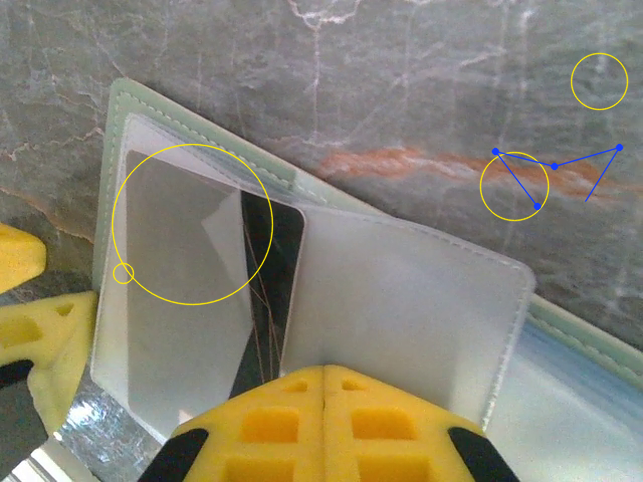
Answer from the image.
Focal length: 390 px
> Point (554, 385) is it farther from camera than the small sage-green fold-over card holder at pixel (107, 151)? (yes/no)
no
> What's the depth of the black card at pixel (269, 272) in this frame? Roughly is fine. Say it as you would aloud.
ten centimetres
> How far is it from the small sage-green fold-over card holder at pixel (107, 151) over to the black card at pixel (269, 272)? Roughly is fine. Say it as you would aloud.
six centimetres
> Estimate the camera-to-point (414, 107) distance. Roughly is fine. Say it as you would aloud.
eight centimetres
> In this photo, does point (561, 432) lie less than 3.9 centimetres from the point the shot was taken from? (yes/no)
no
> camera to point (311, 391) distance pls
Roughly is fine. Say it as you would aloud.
eight centimetres
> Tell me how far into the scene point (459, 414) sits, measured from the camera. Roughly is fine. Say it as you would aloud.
eight centimetres
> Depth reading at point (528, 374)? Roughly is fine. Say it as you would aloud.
eight centimetres
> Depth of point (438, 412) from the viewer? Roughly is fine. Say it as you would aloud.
seven centimetres
